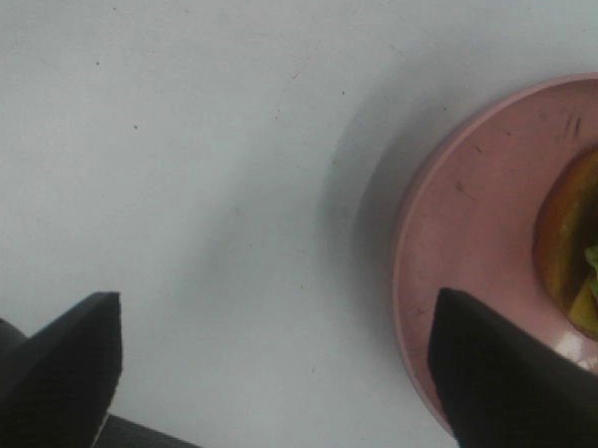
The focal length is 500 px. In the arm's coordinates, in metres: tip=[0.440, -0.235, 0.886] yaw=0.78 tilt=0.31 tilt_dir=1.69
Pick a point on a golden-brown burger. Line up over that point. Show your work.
Golden-brown burger: at (570, 246)
Spot straight below the gripper: (219, 225)
Error right in the image ≈ 0.160 m
Error up in the image ≈ -0.005 m
Image right, in the arm's axes = (cos(yaw), sin(yaw)) = (cos(0.78), sin(0.78)) = (0.711, 0.703)
Image up, in the arm's axes = (-sin(yaw), cos(yaw)) = (-0.703, 0.711)
Move = error right · image right + error up · image up = 0.160 · (0.711, 0.703) + (-0.005) · (-0.703, 0.711) = (0.117, 0.109) m
Target = tip + move = (0.440, -0.235) + (0.117, 0.109) = (0.557, -0.126) m
Distance to move = √(0.117² + 0.109²) = 0.160 m
Lined up to begin with (within 0.02 m)? 0.160 ≥ 0.02, so no
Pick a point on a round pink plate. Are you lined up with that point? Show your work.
Round pink plate: at (468, 236)
Spot straight below the gripper: (219, 225)
Error right in the image ≈ 0.132 m
Error up in the image ≈ -0.007 m
Image right, in the arm's axes = (cos(yaw), sin(yaw)) = (cos(0.78), sin(0.78)) = (0.711, 0.703)
Image up, in the arm's axes = (-sin(yaw), cos(yaw)) = (-0.703, 0.711)
Move = error right · image right + error up · image up = 0.132 · (0.711, 0.703) + (-0.007) · (-0.703, 0.711) = (0.099, 0.088) m
Target = tip + move = (0.440, -0.235) + (0.099, 0.088) = (0.539, -0.147) m
Distance to move = √(0.099² + 0.088²) = 0.132 m
Lined up (within 0.02 m)? 0.132 ≥ 0.02, so no
